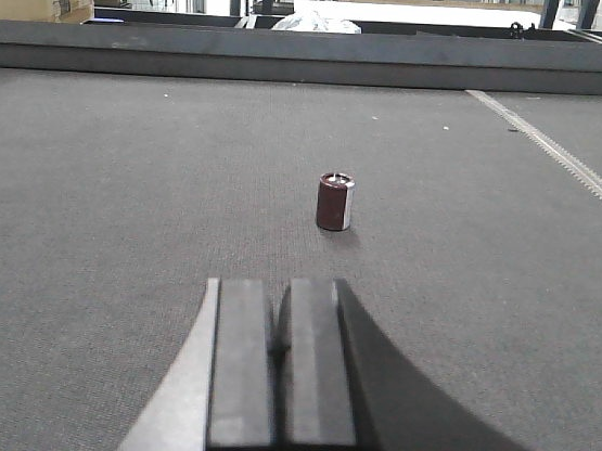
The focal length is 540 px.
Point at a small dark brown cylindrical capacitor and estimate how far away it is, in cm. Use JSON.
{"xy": [336, 203], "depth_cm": 44.6}
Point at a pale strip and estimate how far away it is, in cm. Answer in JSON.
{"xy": [553, 147], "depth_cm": 67.0}
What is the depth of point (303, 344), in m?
0.093
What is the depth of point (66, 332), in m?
0.333
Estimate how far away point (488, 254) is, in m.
0.438
